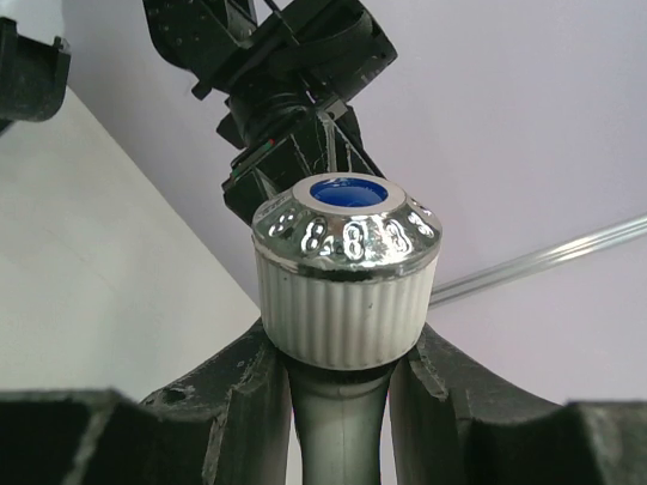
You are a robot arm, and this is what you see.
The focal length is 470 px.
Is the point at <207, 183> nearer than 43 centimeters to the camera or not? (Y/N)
N.
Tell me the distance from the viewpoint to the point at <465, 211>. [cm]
87.1 centimeters.
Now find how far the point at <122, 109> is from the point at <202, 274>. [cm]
28.3 centimeters.
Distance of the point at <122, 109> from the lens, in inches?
29.0 inches.
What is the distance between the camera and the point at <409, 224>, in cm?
9.1 centimeters.
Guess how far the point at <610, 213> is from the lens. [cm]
88.8 centimeters.
